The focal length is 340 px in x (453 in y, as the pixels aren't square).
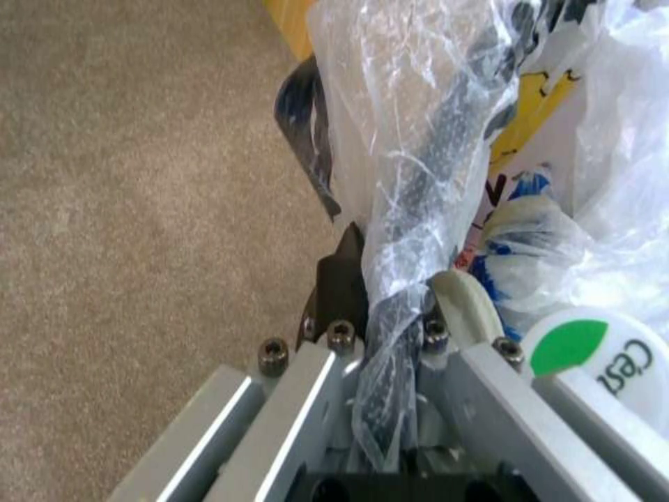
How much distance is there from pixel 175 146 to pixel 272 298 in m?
0.211

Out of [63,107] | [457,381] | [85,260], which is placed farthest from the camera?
[63,107]

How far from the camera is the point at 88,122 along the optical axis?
0.440 metres

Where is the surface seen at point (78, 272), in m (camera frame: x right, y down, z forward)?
(-0.286, 0.016, 0.378)

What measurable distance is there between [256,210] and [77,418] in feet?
0.890

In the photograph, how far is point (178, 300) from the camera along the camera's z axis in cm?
40.9

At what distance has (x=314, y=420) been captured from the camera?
3.03 inches

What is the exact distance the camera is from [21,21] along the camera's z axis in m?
0.452

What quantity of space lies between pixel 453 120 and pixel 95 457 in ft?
1.306

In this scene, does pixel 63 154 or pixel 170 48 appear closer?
pixel 63 154

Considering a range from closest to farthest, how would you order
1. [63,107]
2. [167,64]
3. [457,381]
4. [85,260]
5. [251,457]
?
[251,457] → [457,381] → [85,260] → [63,107] → [167,64]

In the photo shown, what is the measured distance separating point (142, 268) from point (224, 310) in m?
0.103

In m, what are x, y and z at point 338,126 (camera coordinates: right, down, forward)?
(0.002, -0.034, 0.120)

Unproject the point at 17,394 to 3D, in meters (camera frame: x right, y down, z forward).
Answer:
(-0.305, 0.102, 0.325)

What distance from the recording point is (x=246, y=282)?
44.8 centimetres

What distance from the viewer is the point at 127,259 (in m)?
0.402

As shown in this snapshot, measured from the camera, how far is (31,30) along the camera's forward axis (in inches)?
17.84

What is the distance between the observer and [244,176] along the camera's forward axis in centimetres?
50.0

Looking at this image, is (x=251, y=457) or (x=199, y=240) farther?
(x=199, y=240)

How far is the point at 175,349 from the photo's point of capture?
0.390 metres

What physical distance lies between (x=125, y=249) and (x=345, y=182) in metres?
0.379

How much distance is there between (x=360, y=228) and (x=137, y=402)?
13.61 inches

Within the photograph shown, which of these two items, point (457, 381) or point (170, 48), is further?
point (170, 48)
